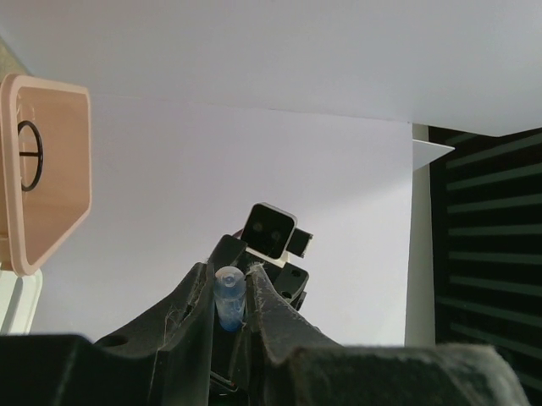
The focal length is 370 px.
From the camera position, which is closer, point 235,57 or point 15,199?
point 15,199

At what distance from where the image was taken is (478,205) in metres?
2.435

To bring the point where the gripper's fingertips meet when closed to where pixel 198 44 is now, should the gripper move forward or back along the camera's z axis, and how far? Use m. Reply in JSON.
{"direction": "forward", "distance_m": 0.471}

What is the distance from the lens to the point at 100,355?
37 mm

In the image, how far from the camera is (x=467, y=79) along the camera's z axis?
725 mm

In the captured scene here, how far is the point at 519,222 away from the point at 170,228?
2.281 m

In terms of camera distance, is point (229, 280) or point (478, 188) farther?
point (478, 188)

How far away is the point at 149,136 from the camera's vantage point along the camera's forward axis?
836mm

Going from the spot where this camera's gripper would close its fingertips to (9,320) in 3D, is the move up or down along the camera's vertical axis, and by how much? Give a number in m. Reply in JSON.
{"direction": "down", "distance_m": 0.178}

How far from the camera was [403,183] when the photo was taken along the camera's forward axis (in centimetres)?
94.9

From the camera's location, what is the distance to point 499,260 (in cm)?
235.5

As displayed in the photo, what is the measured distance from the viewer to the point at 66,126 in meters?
0.581

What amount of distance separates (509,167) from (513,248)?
51.5 centimetres

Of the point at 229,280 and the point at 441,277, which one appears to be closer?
the point at 229,280

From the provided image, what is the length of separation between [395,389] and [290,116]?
916 mm

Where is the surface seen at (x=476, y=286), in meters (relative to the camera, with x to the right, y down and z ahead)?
(1.298, 0.529, 2.366)

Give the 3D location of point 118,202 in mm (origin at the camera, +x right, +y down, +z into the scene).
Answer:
(-343, -1, 799)

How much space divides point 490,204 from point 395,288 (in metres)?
1.919

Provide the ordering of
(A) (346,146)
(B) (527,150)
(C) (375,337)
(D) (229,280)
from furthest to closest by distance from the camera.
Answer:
(B) (527,150), (A) (346,146), (C) (375,337), (D) (229,280)

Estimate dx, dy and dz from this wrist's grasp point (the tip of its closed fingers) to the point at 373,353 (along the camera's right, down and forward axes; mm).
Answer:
(26, -13, -114)

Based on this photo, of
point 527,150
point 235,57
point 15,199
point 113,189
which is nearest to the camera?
point 15,199

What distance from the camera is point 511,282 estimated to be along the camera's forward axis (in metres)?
2.274

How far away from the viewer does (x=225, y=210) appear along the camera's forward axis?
84.8 centimetres

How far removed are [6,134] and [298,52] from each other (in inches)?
18.70

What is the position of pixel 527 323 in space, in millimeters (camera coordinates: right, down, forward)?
(1497, 708, 2197)

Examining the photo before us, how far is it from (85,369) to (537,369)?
275.6cm

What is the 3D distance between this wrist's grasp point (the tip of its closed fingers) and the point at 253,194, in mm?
722
